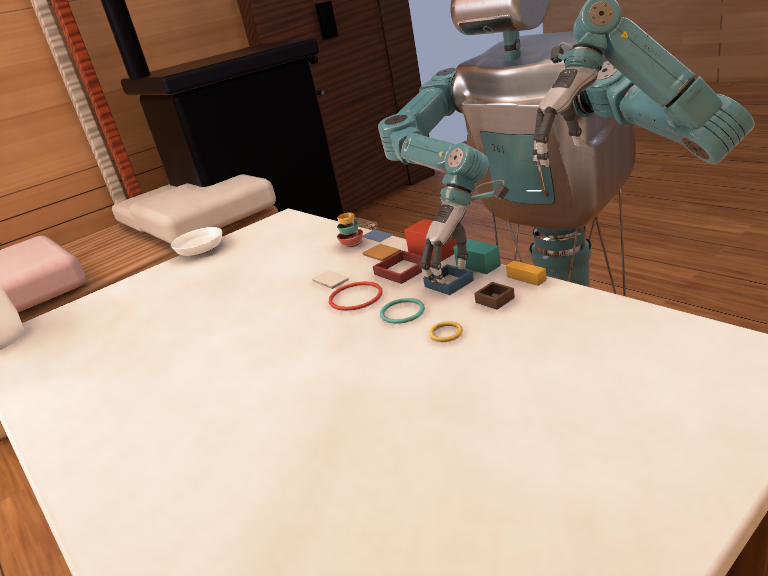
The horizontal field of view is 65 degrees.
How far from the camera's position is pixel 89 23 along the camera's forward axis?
2998 millimetres

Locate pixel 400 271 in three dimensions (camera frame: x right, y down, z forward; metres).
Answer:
(0.038, -0.038, 1.370)

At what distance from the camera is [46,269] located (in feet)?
7.499

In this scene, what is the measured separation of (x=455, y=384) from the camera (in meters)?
0.963

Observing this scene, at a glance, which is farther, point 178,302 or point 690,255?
point 690,255

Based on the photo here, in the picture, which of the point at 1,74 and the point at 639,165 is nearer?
the point at 1,74

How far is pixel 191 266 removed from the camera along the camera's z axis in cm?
164.4

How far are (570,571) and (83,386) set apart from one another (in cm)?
96.1

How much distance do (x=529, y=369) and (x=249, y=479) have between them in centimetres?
46.0

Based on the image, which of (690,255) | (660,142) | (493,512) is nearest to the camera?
(493,512)

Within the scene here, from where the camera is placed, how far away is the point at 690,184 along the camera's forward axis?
11.274ft

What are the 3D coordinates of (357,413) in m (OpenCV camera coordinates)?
(-0.042, 0.197, 0.945)

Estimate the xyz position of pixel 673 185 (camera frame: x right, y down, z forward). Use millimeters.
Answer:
(1673, -592, 3470)

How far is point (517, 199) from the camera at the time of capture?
1573mm

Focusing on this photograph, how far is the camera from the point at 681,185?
3448 mm

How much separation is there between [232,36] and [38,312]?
197.6cm

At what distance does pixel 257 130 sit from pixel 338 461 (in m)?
2.409

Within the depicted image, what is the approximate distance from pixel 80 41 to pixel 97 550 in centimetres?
272.9

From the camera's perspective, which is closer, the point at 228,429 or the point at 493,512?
the point at 493,512

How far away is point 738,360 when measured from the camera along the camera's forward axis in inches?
34.93

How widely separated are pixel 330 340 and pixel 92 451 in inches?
17.54

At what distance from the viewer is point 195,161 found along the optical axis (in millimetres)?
2820

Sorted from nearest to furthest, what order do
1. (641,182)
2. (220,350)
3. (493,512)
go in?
(493,512) → (220,350) → (641,182)
